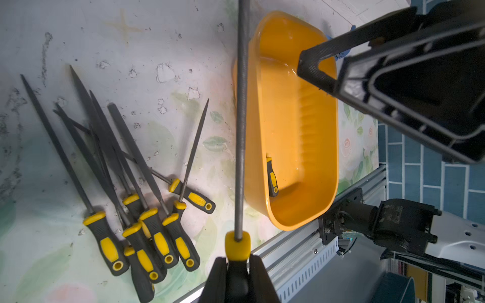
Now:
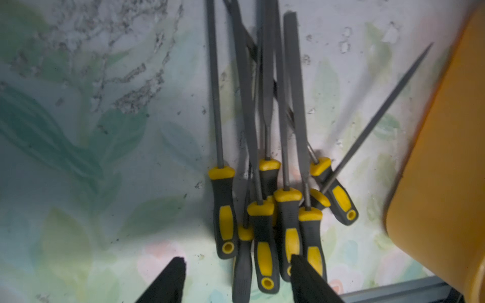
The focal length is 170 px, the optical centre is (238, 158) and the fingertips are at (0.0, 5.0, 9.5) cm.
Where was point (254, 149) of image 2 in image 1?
[113, 194]
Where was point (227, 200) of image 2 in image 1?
[105, 234]
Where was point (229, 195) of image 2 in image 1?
[106, 230]
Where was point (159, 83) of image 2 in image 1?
[17, 177]
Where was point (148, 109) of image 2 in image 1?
[14, 197]
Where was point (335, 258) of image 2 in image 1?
[221, 236]
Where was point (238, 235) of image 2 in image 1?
[124, 253]
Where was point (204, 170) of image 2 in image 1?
[81, 220]
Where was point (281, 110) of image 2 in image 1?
[127, 163]
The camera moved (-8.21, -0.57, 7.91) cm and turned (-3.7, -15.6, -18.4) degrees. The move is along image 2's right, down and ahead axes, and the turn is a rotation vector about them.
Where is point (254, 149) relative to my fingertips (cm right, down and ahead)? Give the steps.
Match in image 1: (113, 194)
Lens distortion: small
Without the rotation = (113, 194) rotated by (3.7, 15.6, 18.4) degrees = (171, 150)
Shift in x = 171 − 254 = -83 px
Pixels from centre = 171 − 238 = -67 px
Depth = (focal length × move right − pixels from centre × move ahead) / shift = (170 × (-8.21) − (-67) × 7.91) / (-83) = (-1395.7 − (-529.97)) / (-83) = -865.73 / (-83) = 10.4 cm
Right of the camera = (x − centre x) × depth / focal length = (254 − 238) × 10.4 / 170 = 1.0 cm
Down from the camera = (y − centre y) × depth / focal length = (149 − 158) × 10.4 / 170 = -0.6 cm
From the fingertips = (right, down, depth) − fingertips = (1.0, -0.6, 10.4) − (0.0, 5.0, 9.5) = (1.0, -5.6, 0.9) cm
Between the fingers? no
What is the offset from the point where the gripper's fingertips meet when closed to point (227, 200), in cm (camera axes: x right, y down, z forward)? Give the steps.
Match in image 1: (105, 234)
Lens distortion: small
Without the rotation = (105, 234) rotated by (3.7, 15.6, 18.4) degrees = (157, 180)
Shift in x = 157 − 227 = -70 px
Pixels from centre = 157 − 238 = -81 px
Depth = (focal length × move right − pixels from centre × move ahead) / shift = (170 × (-8.21) − (-81) × 7.91) / (-70) = (-1395.7 − (-640.71)) / (-70) = -754.99 / (-70) = 10.8 cm
Right of the camera ≈ -0.7 cm
Down from the camera ≈ 2.5 cm
From the fingertips = (right, down, depth) − fingertips = (-0.7, 2.5, 10.8) − (0.0, 5.0, 9.5) = (-0.7, -2.5, 1.3) cm
Between the fingers? no
